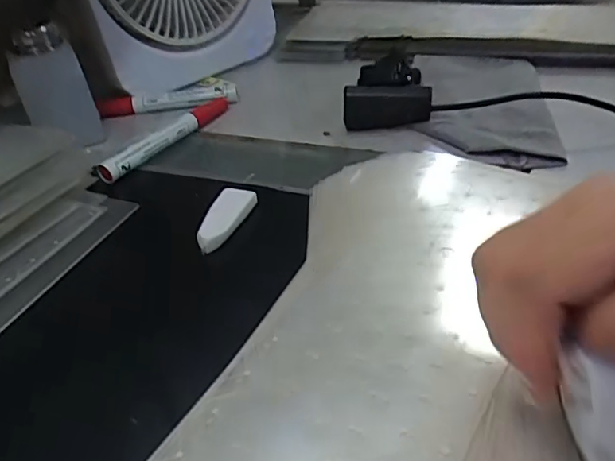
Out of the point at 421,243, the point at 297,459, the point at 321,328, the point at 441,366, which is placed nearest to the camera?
the point at 297,459

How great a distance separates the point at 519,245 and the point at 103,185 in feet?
1.056

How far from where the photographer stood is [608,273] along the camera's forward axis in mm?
156

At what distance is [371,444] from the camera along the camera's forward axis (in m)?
0.211

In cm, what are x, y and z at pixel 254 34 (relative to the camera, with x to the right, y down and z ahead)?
(-5.8, -21.8, 58.8)

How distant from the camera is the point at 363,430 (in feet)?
0.710

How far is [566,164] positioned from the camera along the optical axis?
0.370 m

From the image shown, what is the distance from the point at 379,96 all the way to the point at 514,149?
4.35 inches

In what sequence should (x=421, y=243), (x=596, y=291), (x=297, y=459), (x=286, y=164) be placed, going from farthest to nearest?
1. (x=286, y=164)
2. (x=421, y=243)
3. (x=297, y=459)
4. (x=596, y=291)

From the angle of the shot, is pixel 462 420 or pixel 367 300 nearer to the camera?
pixel 462 420

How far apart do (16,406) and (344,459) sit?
27.2cm

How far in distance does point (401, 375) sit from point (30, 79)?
366 mm

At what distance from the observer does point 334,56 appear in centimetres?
56.5

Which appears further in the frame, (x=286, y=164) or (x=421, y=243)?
(x=286, y=164)

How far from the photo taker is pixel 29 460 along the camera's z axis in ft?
1.202

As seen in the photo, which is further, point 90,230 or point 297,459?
point 90,230

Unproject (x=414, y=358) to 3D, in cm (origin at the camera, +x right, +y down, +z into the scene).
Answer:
(4.8, 5.8, 24.0)

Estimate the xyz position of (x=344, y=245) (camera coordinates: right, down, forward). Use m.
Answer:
(0.022, 0.009, 0.309)

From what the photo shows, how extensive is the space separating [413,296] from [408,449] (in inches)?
3.23

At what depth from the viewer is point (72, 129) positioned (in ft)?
1.460

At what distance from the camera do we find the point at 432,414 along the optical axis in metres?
0.218

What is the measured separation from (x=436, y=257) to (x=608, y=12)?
0.478 m

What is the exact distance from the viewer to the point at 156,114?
0.508 meters
